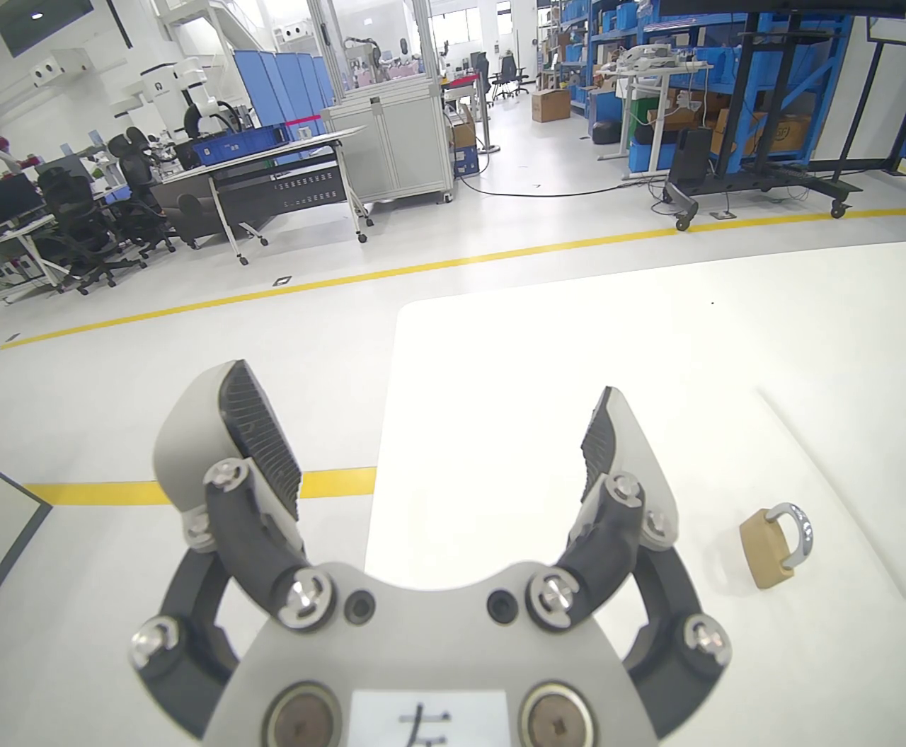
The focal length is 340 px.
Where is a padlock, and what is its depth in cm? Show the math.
Position in the image: (768, 557)
Opposite edges: (765, 508), (792, 576)
Size in the image = √((792 − 765)² + (576 − 508)²) = 73 px
Actual size ≈ 4.3 cm
Distance from the camera = focal length × actual size / size in the image = 340 × 4.3 / 73 = 20.0 cm
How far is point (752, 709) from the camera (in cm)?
17.0
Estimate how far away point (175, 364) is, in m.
1.632
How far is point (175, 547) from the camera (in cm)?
95.2
